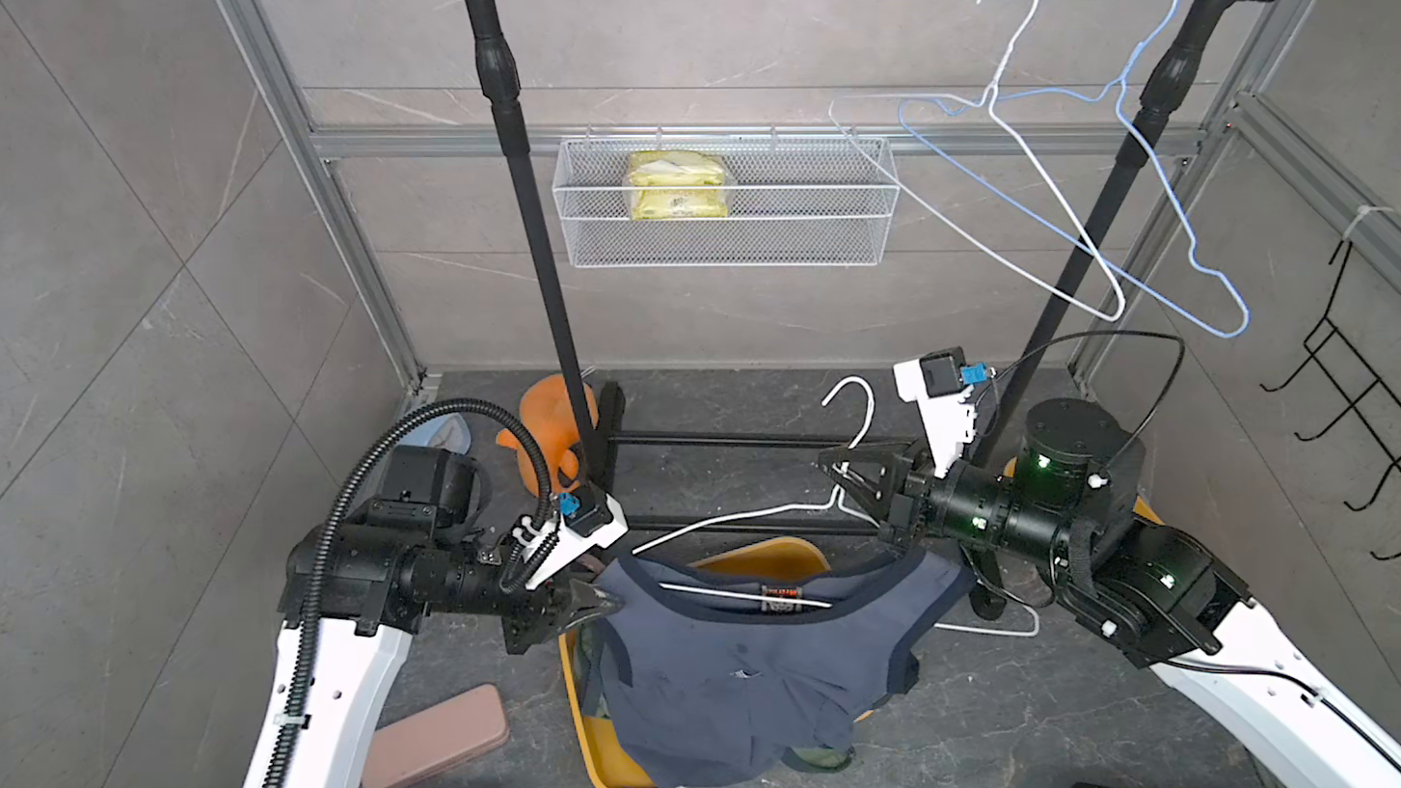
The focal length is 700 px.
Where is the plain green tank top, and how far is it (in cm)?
(822, 756), 76.5 cm
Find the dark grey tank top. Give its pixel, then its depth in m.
(699, 677), 0.750 m
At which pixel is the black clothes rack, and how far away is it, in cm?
(1169, 81), 57.7 cm
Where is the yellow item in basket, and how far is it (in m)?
(665, 185), 0.887 m
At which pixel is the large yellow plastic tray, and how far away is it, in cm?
(617, 773), 81.5 cm
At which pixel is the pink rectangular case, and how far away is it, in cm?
(402, 749), 83.9 cm
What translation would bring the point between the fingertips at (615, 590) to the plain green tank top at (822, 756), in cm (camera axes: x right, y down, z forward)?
21.0, 20.7, 11.6
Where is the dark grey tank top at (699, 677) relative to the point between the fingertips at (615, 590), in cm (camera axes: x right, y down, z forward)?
7.6, 11.6, 10.0
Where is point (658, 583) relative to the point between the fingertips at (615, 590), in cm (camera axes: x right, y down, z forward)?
3.8, -0.5, 1.2
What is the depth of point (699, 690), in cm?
75.0
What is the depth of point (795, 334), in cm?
121.4
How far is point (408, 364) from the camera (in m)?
1.237
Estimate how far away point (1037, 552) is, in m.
0.499
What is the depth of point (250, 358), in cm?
84.9
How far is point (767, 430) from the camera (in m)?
1.149
